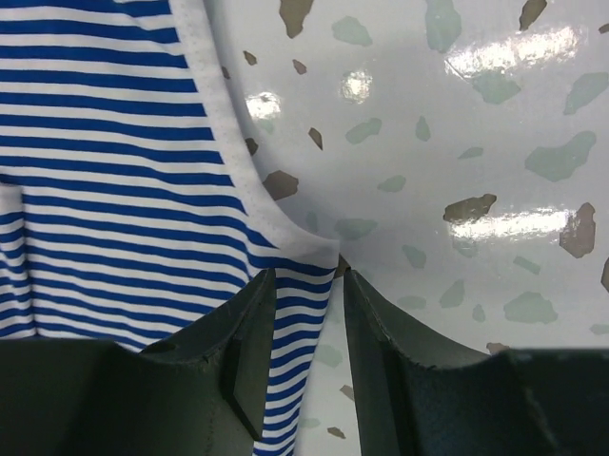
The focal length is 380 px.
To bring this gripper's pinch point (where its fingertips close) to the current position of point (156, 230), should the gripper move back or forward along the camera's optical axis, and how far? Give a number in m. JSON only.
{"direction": "forward", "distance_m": 0.024}

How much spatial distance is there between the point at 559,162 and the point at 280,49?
10.8cm

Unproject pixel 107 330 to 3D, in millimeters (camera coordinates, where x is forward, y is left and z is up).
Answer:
(204, 113, -53)

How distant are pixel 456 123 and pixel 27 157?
18.8 centimetres

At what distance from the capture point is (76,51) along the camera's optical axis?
15.0cm

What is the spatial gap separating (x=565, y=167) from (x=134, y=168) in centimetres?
17.1

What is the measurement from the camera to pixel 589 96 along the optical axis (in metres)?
0.122

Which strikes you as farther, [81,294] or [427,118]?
[81,294]

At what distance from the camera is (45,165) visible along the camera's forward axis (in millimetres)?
172

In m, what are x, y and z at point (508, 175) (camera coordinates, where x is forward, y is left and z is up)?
(0.136, -0.072, 0.021)

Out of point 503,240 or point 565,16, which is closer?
point 565,16

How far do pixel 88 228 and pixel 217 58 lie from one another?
0.347 ft

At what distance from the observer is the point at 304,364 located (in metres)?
0.179

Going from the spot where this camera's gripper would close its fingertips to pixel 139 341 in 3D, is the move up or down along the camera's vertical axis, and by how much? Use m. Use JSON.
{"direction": "down", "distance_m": 0.041}

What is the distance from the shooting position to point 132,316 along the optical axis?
19.8 centimetres

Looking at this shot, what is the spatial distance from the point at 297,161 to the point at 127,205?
0.084 metres

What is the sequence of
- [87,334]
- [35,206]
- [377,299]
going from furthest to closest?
[87,334]
[35,206]
[377,299]

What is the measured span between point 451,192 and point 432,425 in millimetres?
107

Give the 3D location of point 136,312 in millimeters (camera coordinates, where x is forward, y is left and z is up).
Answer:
(196, 92, -41)

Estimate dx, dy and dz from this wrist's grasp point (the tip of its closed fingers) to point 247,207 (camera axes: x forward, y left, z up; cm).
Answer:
(0.2, 2.5, 2.9)

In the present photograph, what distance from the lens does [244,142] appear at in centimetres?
14.4

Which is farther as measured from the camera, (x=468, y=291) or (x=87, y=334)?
(x=87, y=334)

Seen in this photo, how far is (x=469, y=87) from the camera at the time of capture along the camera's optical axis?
0.423ft

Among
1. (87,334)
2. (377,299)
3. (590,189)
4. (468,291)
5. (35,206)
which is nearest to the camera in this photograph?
(377,299)

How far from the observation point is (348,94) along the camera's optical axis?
0.138 meters

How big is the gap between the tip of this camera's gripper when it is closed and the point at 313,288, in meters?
0.012

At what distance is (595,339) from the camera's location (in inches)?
5.89
